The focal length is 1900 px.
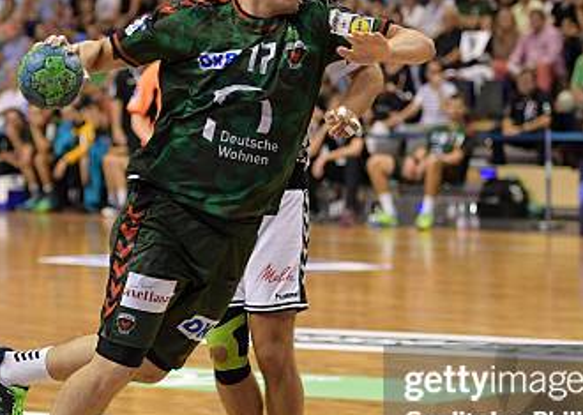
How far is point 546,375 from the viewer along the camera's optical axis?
10776 mm

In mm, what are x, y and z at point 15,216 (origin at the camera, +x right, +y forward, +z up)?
(-3920, 26983, -125)

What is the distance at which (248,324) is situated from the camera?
291 inches

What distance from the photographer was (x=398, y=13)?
25616mm

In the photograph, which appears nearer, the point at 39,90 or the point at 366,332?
the point at 39,90

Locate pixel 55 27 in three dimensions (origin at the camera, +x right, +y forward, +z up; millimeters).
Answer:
(-3691, 29877, 2818)

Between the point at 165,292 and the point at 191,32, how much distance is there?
93cm

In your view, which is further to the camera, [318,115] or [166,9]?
[318,115]

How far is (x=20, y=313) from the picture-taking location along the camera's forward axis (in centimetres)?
1442

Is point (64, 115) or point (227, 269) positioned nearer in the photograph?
point (227, 269)

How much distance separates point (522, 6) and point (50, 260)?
315 inches

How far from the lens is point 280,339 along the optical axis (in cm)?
723

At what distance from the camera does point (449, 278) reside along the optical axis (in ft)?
56.0

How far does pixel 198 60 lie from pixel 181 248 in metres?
0.67

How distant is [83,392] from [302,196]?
5.16ft

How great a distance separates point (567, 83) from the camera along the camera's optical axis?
23.7 metres

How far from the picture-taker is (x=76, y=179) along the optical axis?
27847 mm

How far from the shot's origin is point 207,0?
21.8 ft

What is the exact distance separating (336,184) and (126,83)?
3355 mm

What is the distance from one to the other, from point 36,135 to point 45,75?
21.6 metres

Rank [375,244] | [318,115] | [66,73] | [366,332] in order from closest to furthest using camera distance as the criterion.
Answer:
[66,73] < [366,332] < [375,244] < [318,115]

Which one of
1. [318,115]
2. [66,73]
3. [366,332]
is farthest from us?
[318,115]

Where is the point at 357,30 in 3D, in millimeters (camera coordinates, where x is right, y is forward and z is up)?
(231, 6668, 616)
